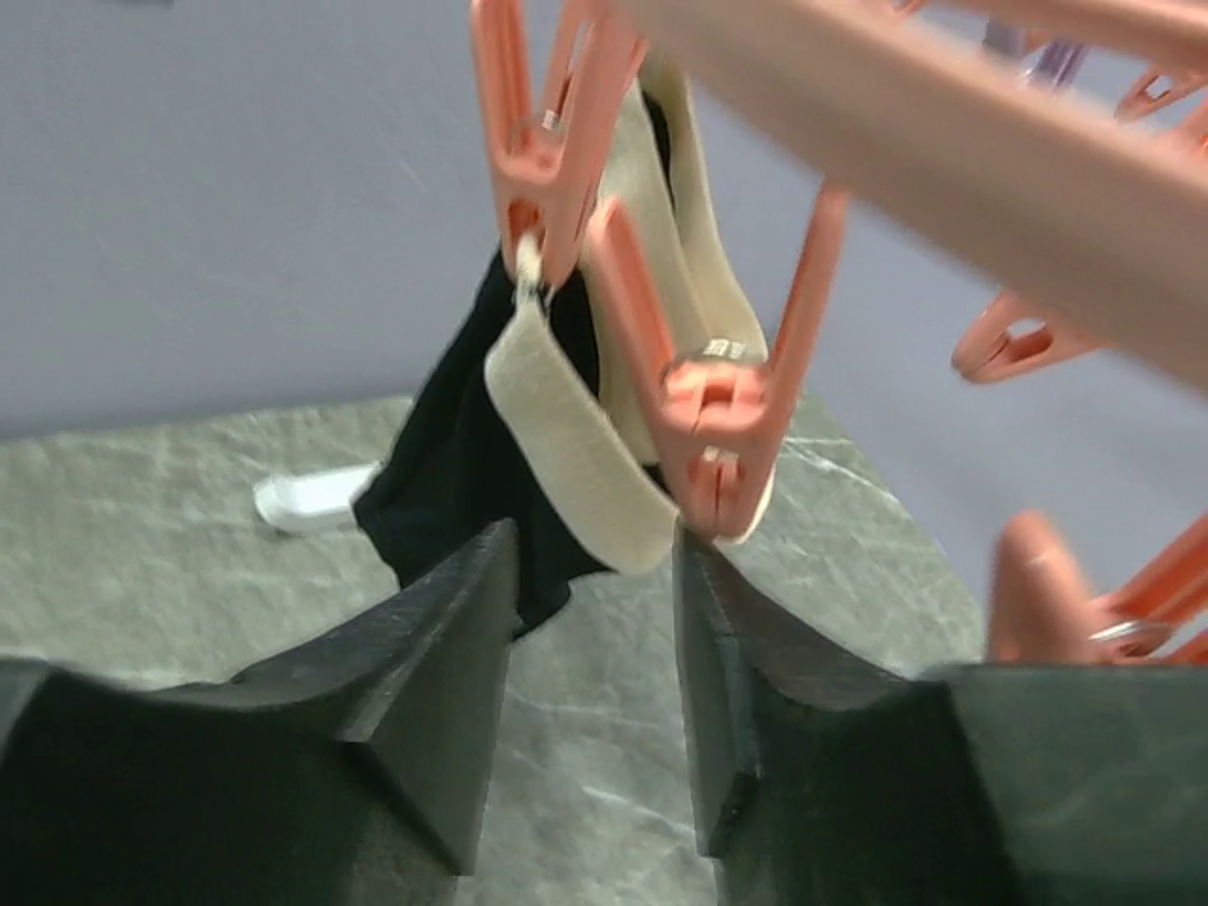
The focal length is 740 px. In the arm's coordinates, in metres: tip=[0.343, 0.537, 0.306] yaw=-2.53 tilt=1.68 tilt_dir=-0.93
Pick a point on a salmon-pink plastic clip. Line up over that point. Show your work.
Salmon-pink plastic clip: at (548, 155)
Going straight down, the gripper lands at: (591, 541)
Offset right in the picture ≈ -0.023 m
Offset up in the picture ≈ 0.055 m
Picture right, in the arm's axes = (cos(yaw), sin(yaw)) = (cos(-2.53), sin(-2.53)) = (-0.819, -0.574)
Picture up, in the arm's axes = (-sin(yaw), cos(yaw)) = (0.574, -0.819)
Move = offset right · picture right + offset up · picture up = -0.023 · (-0.819, -0.574) + 0.055 · (0.574, -0.819) = (0.050, -0.032) m
New position = tip + move = (0.343, 0.537) + (0.050, -0.032) = (0.393, 0.505) m
Distance to move = √(0.050² + (-0.032)²) = 0.059 m
Lined up before the move (within 0.02 m)? 0.059 ≥ 0.02, so no
